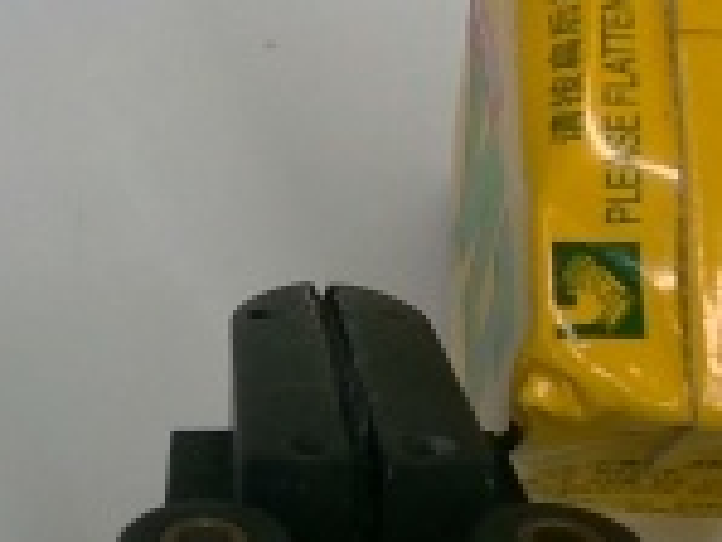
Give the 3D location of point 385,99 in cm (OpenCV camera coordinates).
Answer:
(0.4, -3.1, 19.6)

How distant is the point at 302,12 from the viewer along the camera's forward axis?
7.99 inches

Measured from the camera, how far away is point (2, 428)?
18.3cm

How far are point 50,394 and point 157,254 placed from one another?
0.032 m

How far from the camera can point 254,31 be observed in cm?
20.3

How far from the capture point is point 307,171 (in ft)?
0.634

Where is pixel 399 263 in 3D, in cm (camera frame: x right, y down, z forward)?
(0.6, -0.1, 18.7)

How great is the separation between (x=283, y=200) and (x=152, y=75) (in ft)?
0.122

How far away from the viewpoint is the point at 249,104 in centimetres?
19.8

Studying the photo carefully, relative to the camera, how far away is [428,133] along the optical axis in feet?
0.635

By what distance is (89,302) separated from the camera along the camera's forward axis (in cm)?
18.9

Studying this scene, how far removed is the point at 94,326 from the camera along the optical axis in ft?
0.616

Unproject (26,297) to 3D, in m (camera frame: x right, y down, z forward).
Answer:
(-0.062, 0.005, 0.191)

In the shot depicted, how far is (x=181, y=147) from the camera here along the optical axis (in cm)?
19.7
